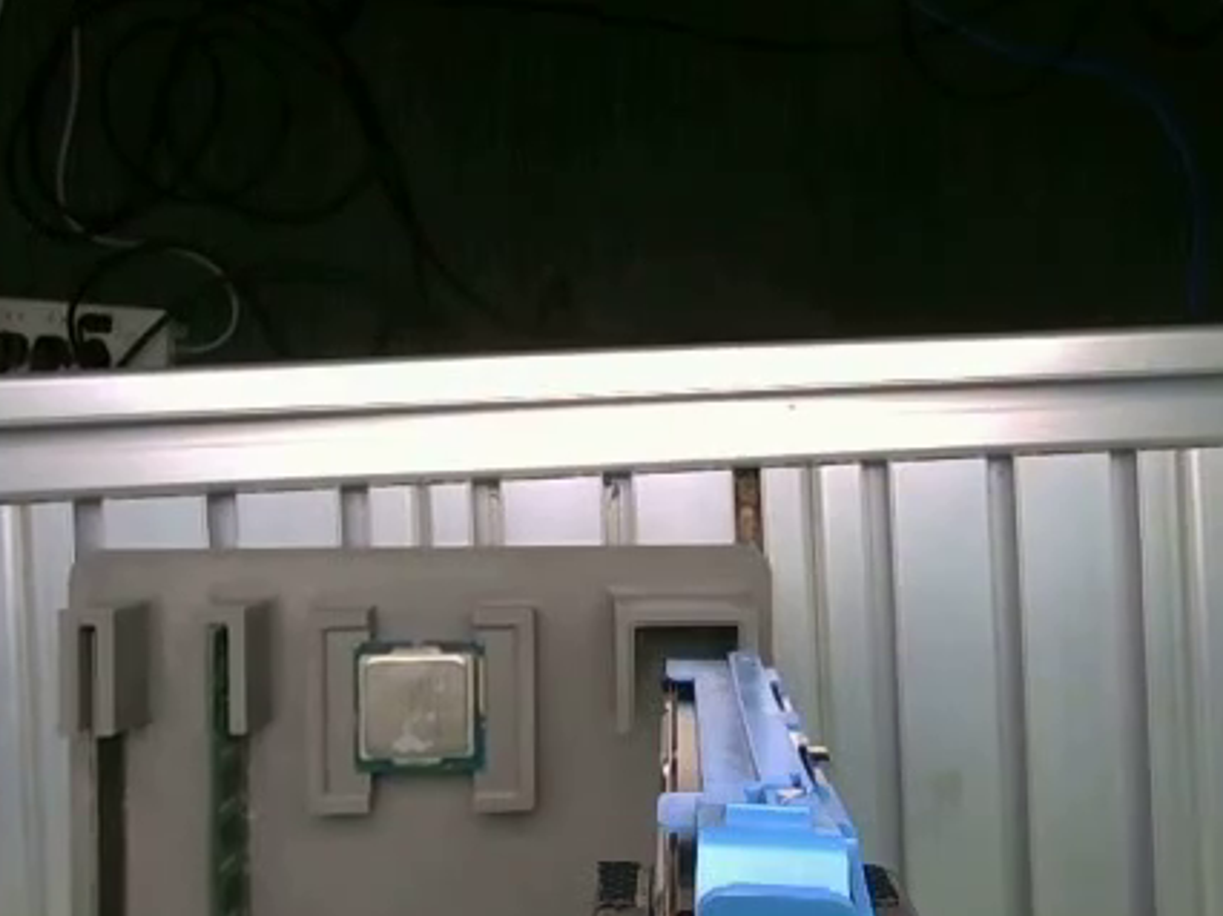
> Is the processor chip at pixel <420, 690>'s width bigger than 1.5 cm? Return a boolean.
True
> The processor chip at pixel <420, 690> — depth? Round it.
The depth is 32 cm.
